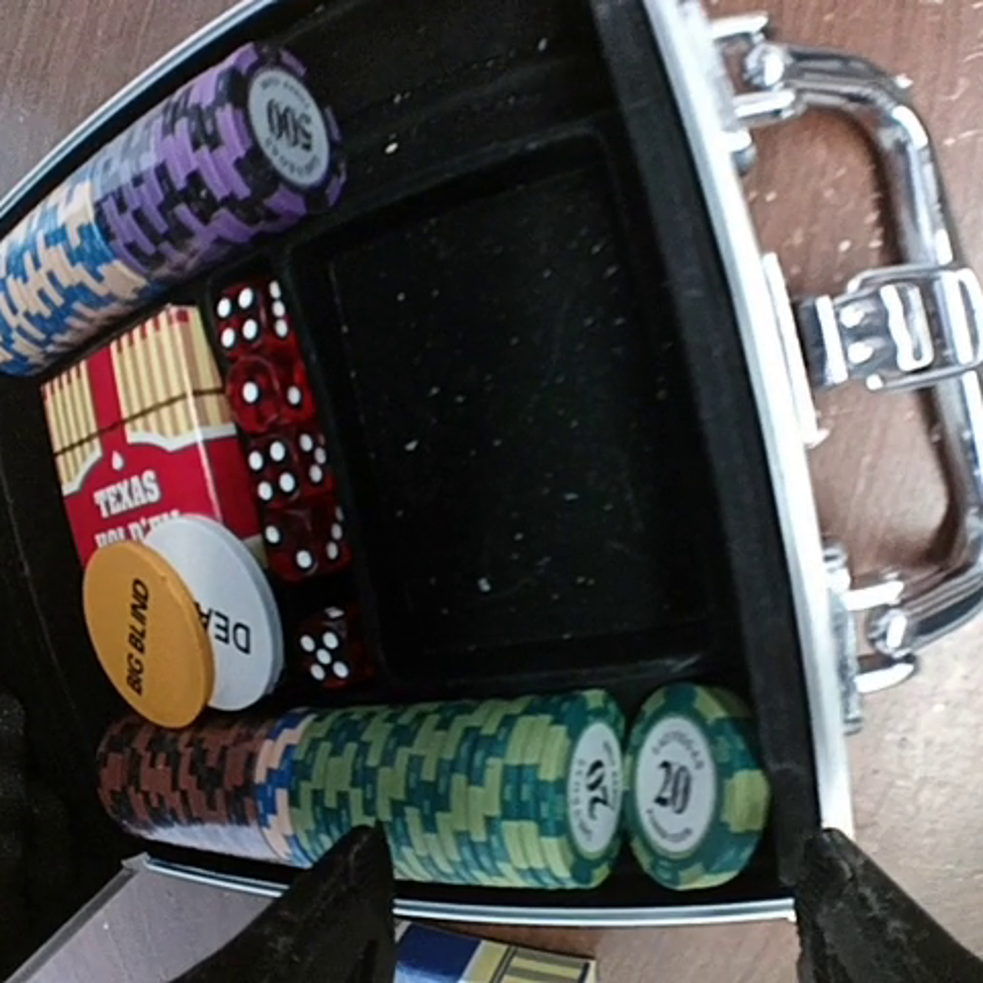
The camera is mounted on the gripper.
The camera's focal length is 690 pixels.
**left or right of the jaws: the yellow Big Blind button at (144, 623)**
left

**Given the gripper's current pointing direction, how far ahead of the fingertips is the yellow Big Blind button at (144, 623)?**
53 millimetres

